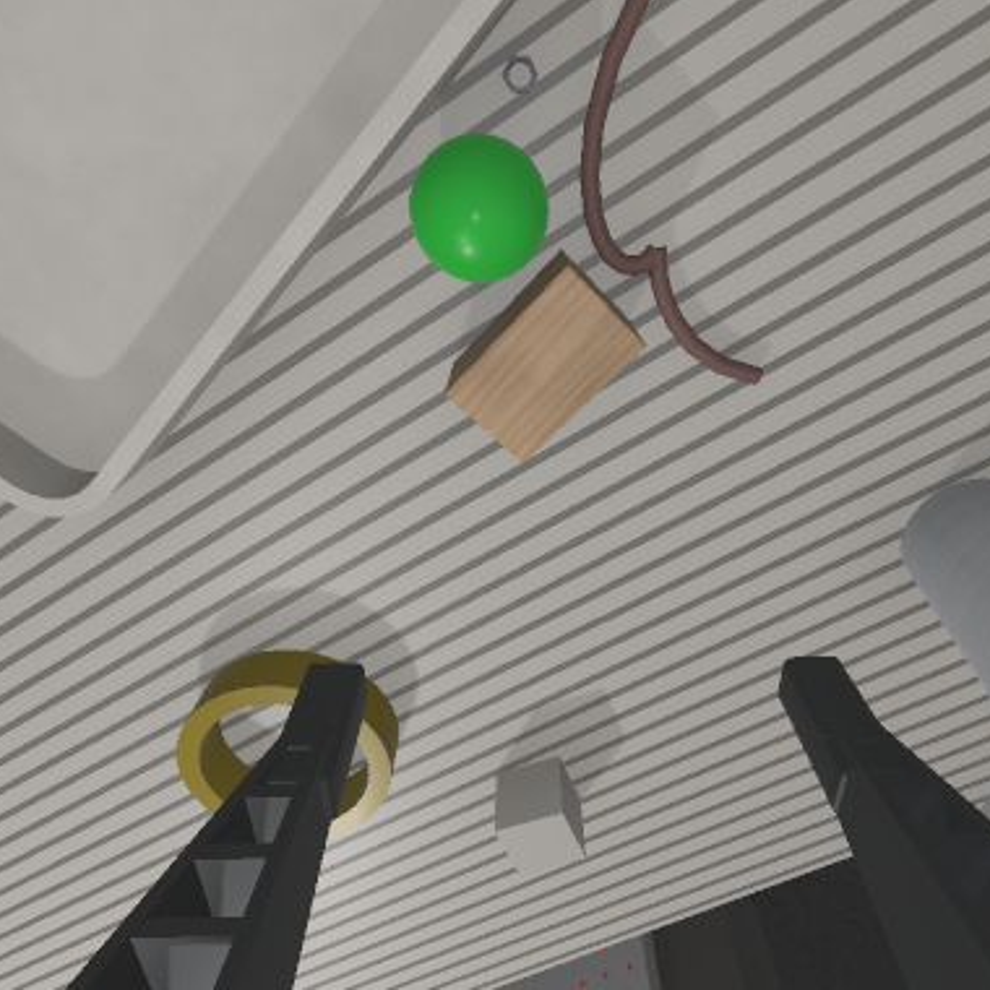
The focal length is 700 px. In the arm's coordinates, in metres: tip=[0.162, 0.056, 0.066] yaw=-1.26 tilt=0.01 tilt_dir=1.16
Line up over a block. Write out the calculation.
Block: pixel (543, 358)
Going straight down, the gripper lands at: (545, 404)
Gap right in the image ≈ -0.001 m
Gap up in the image ≈ 0.029 m
Image right, in the arm's axes = (cos(yaw), sin(yaw)) = (cos(-1.26), sin(-1.26)) = (0.306, -0.952)
Image up, in the arm's axes = (-sin(yaw), cos(yaw)) = (0.952, 0.306)
Move = gap right · image right + gap up · image up = -0.001 · (0.306, -0.952) + 0.029 · (0.952, 0.306) = (0.027, 0.010) m
Target = tip + move = (0.162, 0.056) + (0.027, 0.010) = (0.189, 0.066) m
Length of the move = √(0.027² + 0.010²) = 0.029 m
Already lined up (within 0.02 m)? 0.029 ≥ 0.02, so no
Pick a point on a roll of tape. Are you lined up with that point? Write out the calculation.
Roll of tape: pixel (280, 683)
Going straight down, the gripper lands at: (545, 404)
Gap right in the image ≈ -0.113 m
Gap up in the image ≈ -0.115 m
Image right, in the arm's axes = (cos(yaw), sin(yaw)) = (cos(-1.26), sin(-1.26)) = (0.306, -0.952)
Image up, in the arm's axes = (-sin(yaw), cos(yaw)) = (0.952, 0.306)
Move = gap right · image right + gap up · image up = -0.113 · (0.306, -0.952) + (-0.115) · (0.952, 0.306) = (-0.144, 0.072) m
Target = tip + move = (0.162, 0.056) + (-0.144, 0.072) = (0.018, 0.128) m
Length of the move = √((-0.144)² + 0.072²) = 0.161 m
Lined up (within 0.02 m)? 0.161 ≥ 0.02, so no
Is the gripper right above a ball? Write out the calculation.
Ball: pixel (478, 207)
Going straight down, the gripper lands at: (545, 404)
Gap right in the image ≈ -0.021 m
Gap up in the image ≈ 0.073 m
Image right, in the arm's axes = (cos(yaw), sin(yaw)) = (cos(-1.26), sin(-1.26)) = (0.306, -0.952)
Image up, in the arm's axes = (-sin(yaw), cos(yaw)) = (0.952, 0.306)
Move = gap right · image right + gap up · image up = -0.021 · (0.306, -0.952) + 0.073 · (0.952, 0.306) = (0.063, 0.042) m
Target = tip + move = (0.162, 0.056) + (0.063, 0.042) = (0.225, 0.098) m
Length of the move = √(0.063² + 0.042²) = 0.076 m
Lined up (within 0.02 m)? 0.076 ≥ 0.02, so no
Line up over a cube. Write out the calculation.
Cube: pixel (540, 816)
Going straight down, the gripper lands at: (545, 404)
Gap right in the image ≈ -0.002 m
Gap up in the image ≈ -0.186 m
Image right, in the arm's axes = (cos(yaw), sin(yaw)) = (cos(-1.26), sin(-1.26)) = (0.306, -0.952)
Image up, in the arm's axes = (-sin(yaw), cos(yaw)) = (0.952, 0.306)
Move = gap right · image right + gap up · image up = -0.002 · (0.306, -0.952) + (-0.186) · (0.952, 0.306) = (-0.178, -0.055) m
Target = tip + move = (0.162, 0.056) + (-0.178, -0.055) = (-0.016, 0.001) m
Length of the move = √((-0.178)² + (-0.055)²) = 0.186 m
Already lined up (within 0.02 m)? 0.186 ≥ 0.02, so no
